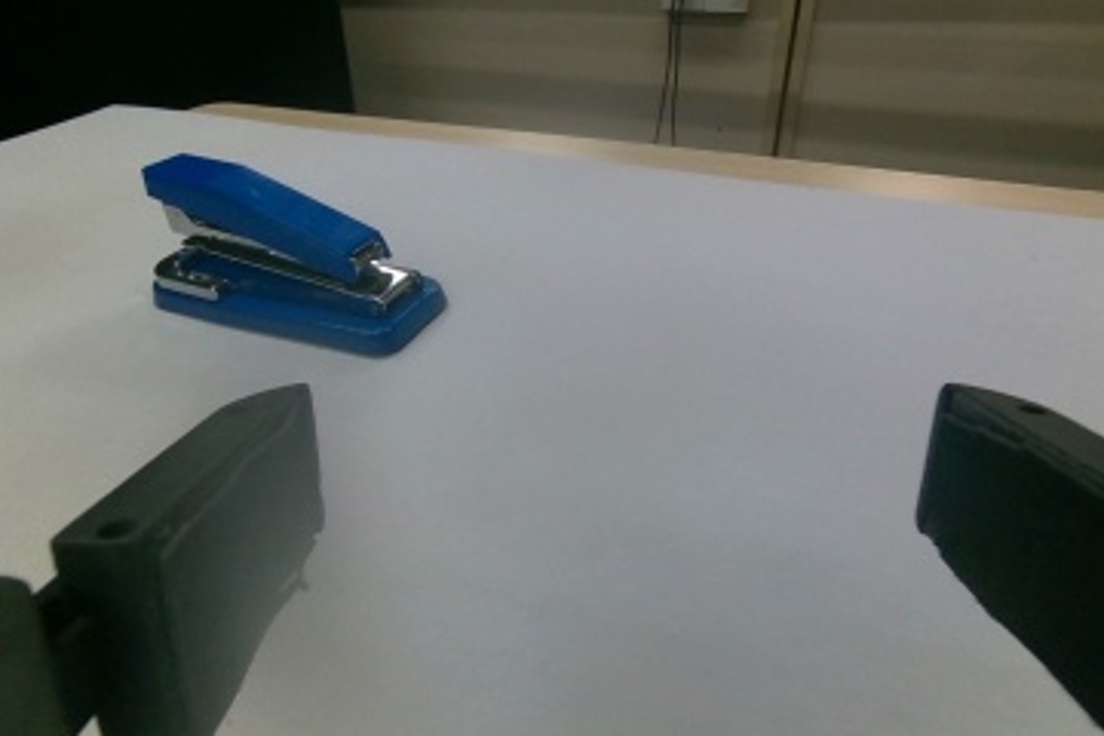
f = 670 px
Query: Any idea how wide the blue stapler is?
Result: approx. 2.2 inches
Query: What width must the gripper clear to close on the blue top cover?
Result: approx. 1.0 inches
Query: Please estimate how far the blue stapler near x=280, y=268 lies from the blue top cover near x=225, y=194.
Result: approx. 1.4 inches
